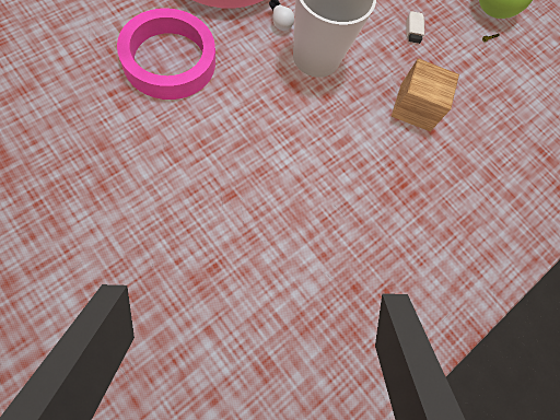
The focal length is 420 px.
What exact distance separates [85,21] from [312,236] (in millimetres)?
349

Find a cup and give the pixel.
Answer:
[325, 35]

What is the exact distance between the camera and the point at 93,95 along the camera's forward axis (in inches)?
17.21

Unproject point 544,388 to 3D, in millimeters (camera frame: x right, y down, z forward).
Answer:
(801, 543, 1264)

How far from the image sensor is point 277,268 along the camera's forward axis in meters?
0.400

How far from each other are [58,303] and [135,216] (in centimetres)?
10.0

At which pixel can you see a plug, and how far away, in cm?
(415, 27), 51.0 cm

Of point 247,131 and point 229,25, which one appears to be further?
point 229,25

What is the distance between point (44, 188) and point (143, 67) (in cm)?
16.6

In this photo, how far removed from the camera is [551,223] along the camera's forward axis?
45.6 cm

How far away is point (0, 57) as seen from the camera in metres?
0.438

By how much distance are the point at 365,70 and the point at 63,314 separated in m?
0.408

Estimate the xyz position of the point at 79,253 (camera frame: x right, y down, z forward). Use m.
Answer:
(-0.184, 0.040, 0.382)

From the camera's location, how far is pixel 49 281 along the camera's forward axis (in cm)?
37.0

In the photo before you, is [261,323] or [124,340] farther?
[261,323]

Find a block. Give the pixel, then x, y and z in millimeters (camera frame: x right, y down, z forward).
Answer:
(426, 95), at (151, -118, 432)

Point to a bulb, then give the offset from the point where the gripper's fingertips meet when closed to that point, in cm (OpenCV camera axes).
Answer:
(281, 15), offset (1.1, -25.8, 32.7)

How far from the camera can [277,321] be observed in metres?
0.384

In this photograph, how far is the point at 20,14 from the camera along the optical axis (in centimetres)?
45.9

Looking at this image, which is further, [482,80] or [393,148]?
[482,80]

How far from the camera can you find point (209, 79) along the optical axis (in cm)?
45.8
